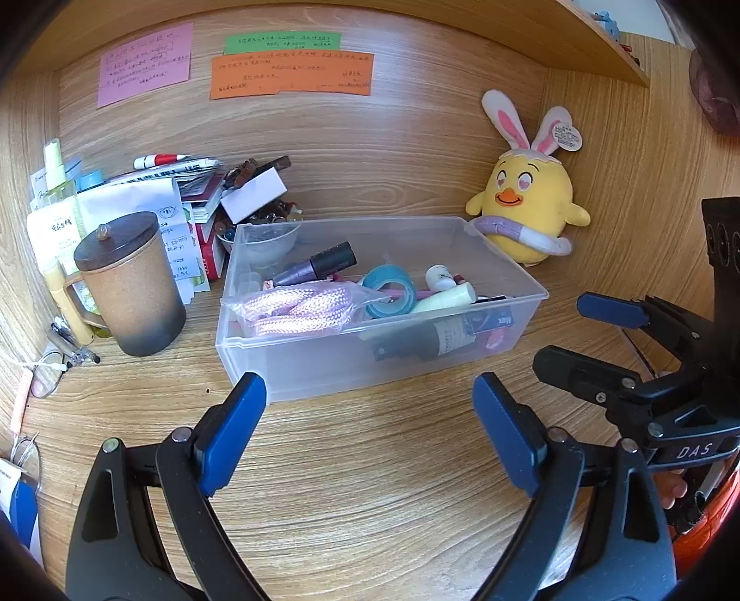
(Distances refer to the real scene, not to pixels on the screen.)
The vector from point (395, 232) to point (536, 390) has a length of 22.1 cm.
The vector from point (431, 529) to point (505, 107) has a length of 50.4 cm.
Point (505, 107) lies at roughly 32.3 cm from the camera.
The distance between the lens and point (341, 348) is 17.0 cm.
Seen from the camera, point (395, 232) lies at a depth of 31.1 cm.
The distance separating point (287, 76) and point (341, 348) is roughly 32.9 cm.
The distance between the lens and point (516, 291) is 25.0 cm.
